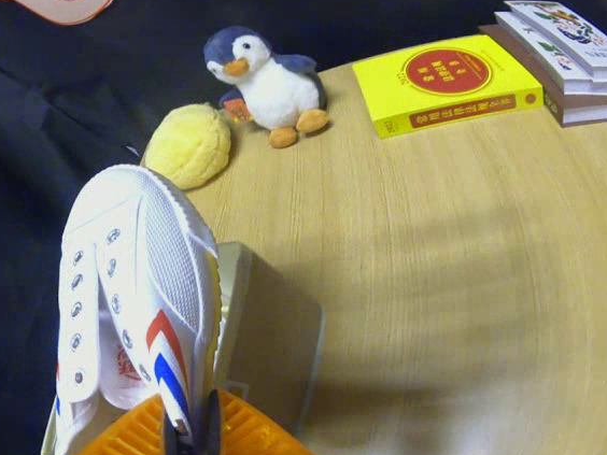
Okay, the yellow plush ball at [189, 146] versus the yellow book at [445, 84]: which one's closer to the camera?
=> The yellow book
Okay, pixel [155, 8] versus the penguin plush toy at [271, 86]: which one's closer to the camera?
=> The penguin plush toy at [271, 86]
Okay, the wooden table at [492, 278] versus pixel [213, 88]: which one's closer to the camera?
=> The wooden table at [492, 278]
